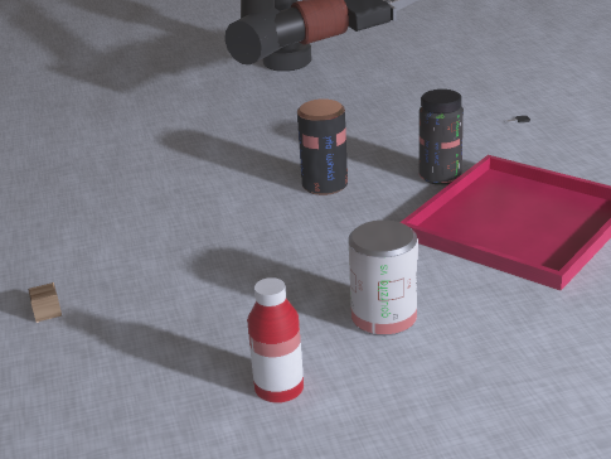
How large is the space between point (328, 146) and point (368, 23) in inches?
11.61

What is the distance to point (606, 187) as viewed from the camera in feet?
4.15

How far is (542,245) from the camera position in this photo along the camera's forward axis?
1.18m

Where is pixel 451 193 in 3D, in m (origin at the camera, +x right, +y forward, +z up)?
(0.199, 1.295, 0.049)

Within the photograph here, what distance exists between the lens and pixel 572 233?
120.3 centimetres

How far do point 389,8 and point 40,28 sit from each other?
941mm

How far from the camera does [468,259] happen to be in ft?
3.84

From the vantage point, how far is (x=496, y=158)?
1356mm

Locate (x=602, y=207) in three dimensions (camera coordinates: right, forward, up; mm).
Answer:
(390, 1255, 29)

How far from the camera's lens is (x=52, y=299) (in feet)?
3.61

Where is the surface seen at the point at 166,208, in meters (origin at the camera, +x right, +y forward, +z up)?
(-0.196, 1.330, 0.030)

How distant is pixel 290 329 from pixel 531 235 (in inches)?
16.63

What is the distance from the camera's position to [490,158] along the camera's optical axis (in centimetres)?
135.9

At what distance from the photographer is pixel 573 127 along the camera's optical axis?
4.836 feet

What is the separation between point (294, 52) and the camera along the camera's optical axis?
1745 mm

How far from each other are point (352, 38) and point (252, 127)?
443mm
